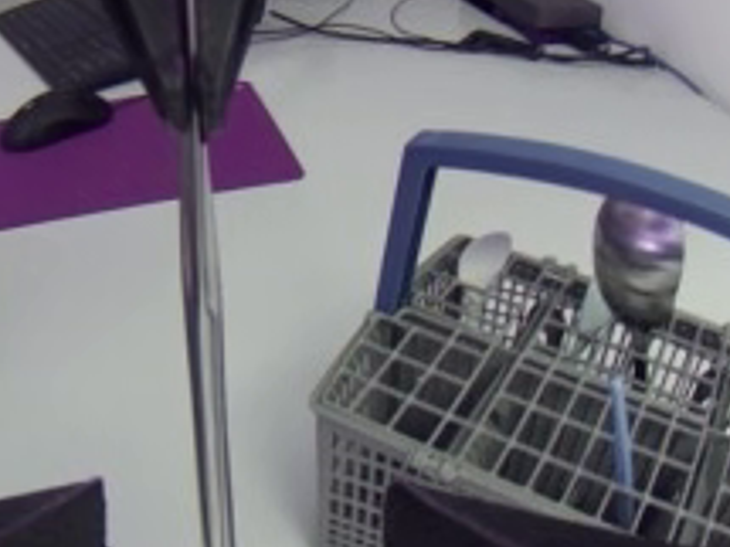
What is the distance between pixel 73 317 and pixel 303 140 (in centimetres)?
32.6

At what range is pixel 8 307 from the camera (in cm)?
53.4

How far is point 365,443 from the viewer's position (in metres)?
0.305

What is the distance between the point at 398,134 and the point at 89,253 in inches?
13.44

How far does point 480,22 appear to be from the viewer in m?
1.119

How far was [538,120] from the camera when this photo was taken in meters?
0.829

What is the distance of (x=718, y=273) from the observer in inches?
23.84

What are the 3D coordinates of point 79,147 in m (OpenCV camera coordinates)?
(-0.289, -0.131, 0.745)

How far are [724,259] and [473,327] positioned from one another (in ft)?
1.264

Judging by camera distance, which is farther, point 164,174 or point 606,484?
point 164,174

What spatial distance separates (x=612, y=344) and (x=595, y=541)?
27.7 centimetres

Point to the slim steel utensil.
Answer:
(202, 236)

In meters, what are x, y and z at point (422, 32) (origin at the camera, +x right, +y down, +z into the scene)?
(0.088, -0.342, 1.063)

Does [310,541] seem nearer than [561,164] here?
No

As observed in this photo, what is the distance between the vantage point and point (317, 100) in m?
0.852

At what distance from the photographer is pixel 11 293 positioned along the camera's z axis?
550 mm

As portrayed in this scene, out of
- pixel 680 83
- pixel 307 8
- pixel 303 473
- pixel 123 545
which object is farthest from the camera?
pixel 307 8

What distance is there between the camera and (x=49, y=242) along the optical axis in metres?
0.605
